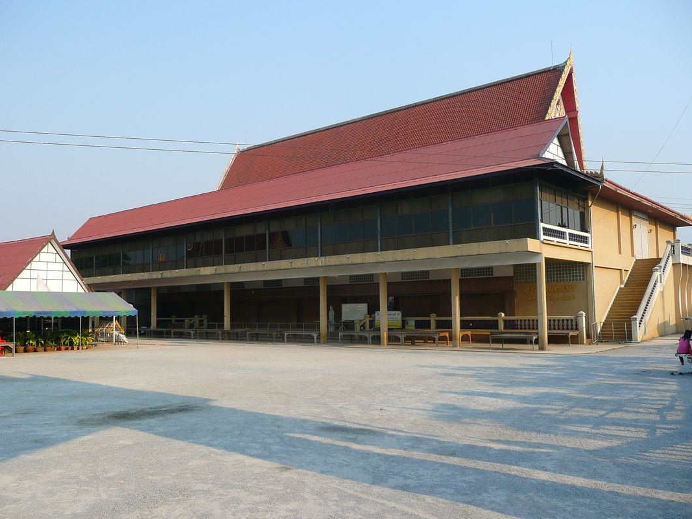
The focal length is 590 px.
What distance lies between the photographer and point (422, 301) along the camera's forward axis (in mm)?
33590

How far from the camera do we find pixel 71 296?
1128 inches

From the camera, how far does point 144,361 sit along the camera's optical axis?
68.7 ft

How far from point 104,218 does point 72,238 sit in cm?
295

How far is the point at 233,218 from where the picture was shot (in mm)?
34886

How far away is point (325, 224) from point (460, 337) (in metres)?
9.17

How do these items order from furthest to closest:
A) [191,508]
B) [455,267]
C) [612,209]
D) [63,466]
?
[612,209], [455,267], [63,466], [191,508]

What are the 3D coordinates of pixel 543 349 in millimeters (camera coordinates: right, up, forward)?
(7884, -3579, 23541)

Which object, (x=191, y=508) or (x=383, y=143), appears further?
(x=383, y=143)

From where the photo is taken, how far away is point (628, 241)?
110 feet

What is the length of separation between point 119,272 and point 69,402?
3466 centimetres

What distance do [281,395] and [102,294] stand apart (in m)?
21.7

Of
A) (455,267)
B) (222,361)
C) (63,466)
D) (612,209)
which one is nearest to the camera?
(63,466)

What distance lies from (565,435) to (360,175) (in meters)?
24.4

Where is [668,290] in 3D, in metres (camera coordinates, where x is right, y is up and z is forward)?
(17.82, -1.73, 32.67)

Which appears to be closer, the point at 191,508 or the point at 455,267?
the point at 191,508

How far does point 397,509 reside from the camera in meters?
5.19

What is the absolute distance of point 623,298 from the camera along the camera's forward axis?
30.6 metres

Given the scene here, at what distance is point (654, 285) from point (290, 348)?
18.6 m

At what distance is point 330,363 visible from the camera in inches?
748

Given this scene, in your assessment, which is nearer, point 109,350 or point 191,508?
point 191,508

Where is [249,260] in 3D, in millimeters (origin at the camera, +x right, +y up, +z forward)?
(-5742, -55, 34836)

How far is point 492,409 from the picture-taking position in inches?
398
